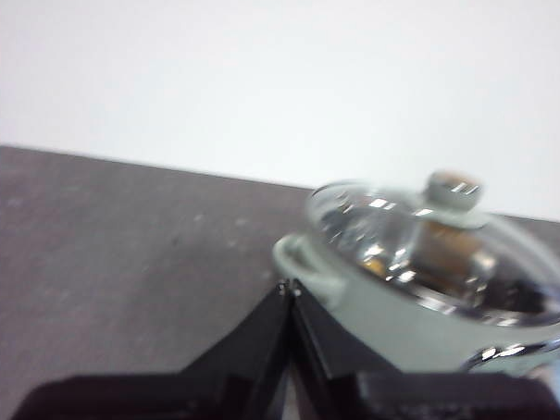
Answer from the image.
Depth reading at pixel (495, 93)?
=> 84 cm
Depth to pixel (33, 365), please.
=> 34 cm
Let me know the depth of pixel (398, 209).
=> 45 cm
Depth reading at pixel (240, 154)?
=> 82 cm
Estimate the camera's range to pixel (240, 382).
=> 7 cm
From this vantage point, how far off is pixel (82, 211)?
=> 58 cm
Find the depth of pixel (320, 236).
=> 34 cm
